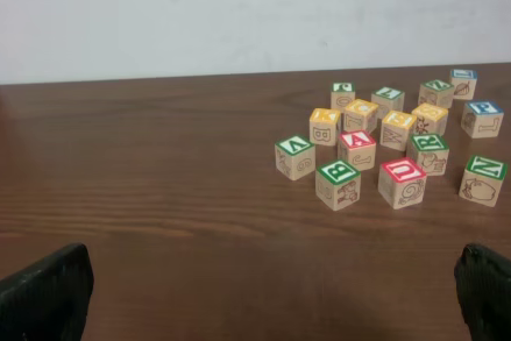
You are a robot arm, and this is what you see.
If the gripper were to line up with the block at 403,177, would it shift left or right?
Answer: Right
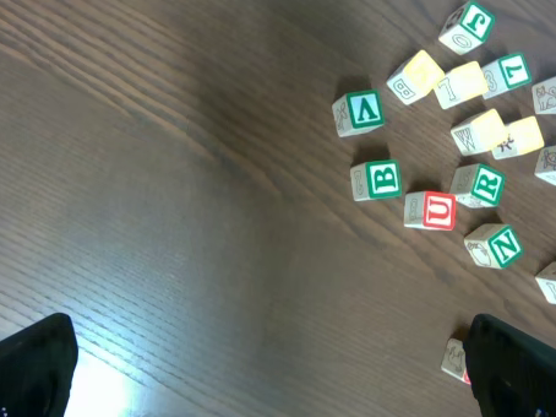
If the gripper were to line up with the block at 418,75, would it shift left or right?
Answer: Right
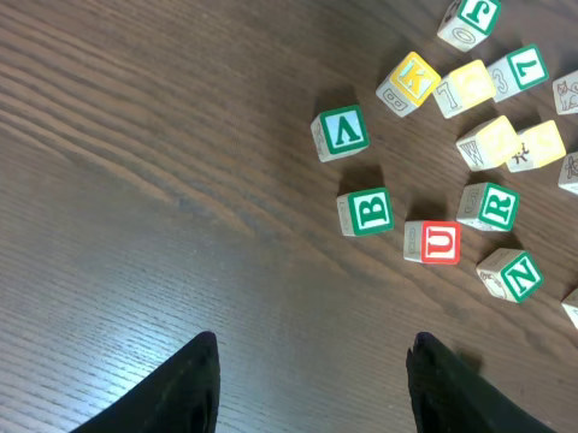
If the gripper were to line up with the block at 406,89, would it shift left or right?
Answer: Right
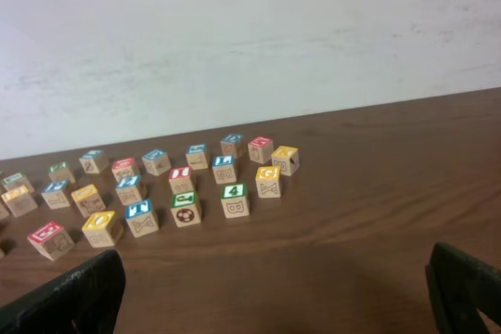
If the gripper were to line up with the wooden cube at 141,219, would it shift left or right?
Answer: Left
